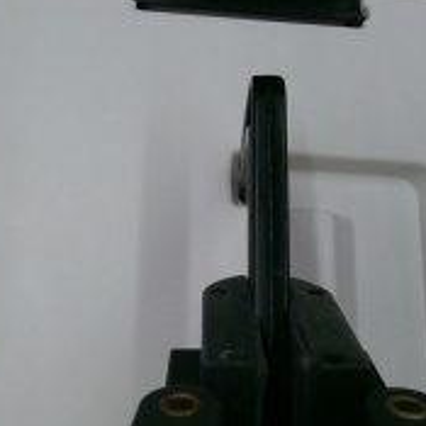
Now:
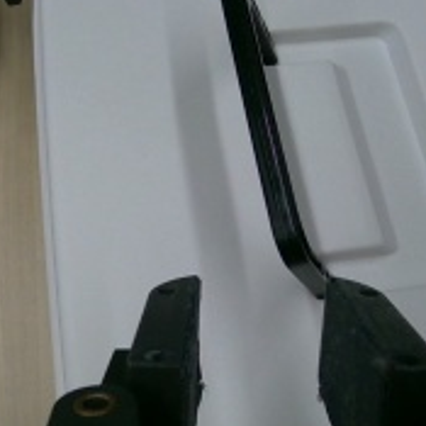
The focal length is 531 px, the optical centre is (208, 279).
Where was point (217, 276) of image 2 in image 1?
hidden
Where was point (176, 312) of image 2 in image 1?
on the gripper
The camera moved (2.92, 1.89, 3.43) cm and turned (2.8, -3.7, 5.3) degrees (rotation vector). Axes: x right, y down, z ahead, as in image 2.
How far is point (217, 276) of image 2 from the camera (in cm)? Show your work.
Match in image 1: hidden, so can't triangulate
Estimated depth: about 17.1 cm
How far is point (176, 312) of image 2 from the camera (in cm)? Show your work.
Match in image 1: it moves with the camera, so can't triangulate
Estimated depth: about 9.0 cm
